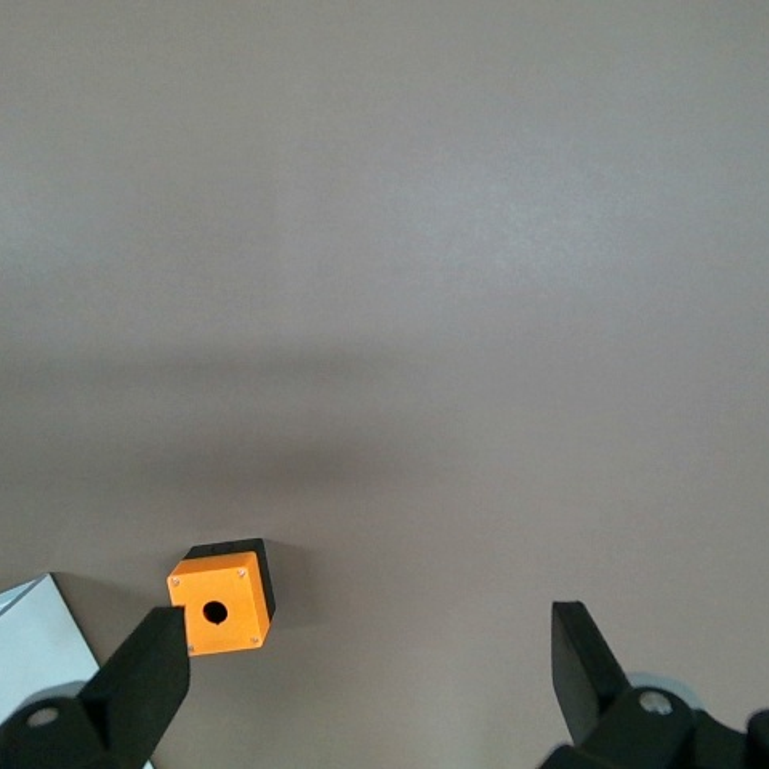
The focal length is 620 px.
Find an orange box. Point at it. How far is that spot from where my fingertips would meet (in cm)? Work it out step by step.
Where the fingertips would meet: pixel (370, 612), depth ≈ 16.4 cm
Orange box: pixel (221, 601), depth ≈ 54.1 cm
Forward = object depth − fingertip depth = 54.1 − 16.4 = 37.7 cm
Right of the fingertips ≈ -15.5 cm
Down from the fingertips ≈ 12.8 cm
Distance = √(forward² + right² + down²) = √(37.7² + (-15.5)² + 12.8²) = 42.7 cm
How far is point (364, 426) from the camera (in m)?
0.582
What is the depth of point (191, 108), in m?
0.530
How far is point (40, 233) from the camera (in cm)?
54.8
